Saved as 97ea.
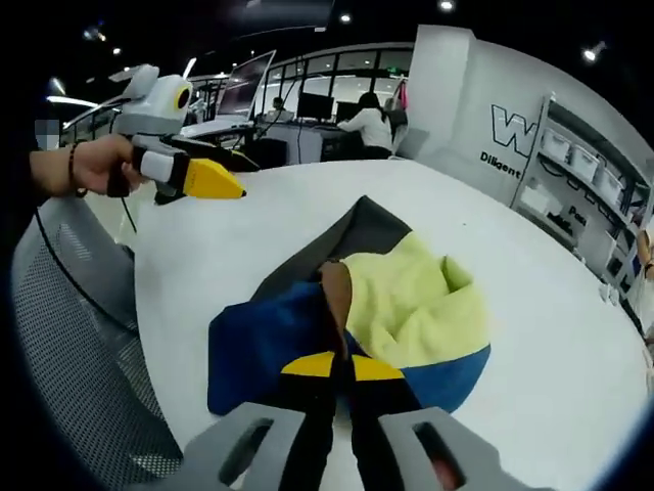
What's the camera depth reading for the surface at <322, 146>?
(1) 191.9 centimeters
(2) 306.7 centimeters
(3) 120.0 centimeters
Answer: (1) 191.9 centimeters
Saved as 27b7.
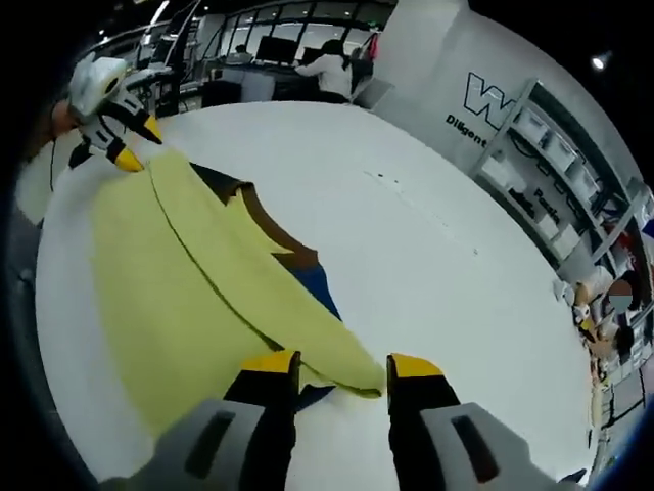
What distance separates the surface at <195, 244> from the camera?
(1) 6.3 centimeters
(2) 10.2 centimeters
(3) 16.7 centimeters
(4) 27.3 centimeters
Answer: (3) 16.7 centimeters
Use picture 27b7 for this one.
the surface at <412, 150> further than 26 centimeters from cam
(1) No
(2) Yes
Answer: (2) Yes
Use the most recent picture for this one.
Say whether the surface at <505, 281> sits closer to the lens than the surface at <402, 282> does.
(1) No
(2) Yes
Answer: (1) No
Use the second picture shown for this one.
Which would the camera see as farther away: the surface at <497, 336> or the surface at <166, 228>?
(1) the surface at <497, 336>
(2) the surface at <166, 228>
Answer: (1) the surface at <497, 336>
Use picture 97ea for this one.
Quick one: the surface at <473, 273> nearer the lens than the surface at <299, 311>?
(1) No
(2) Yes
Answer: (1) No
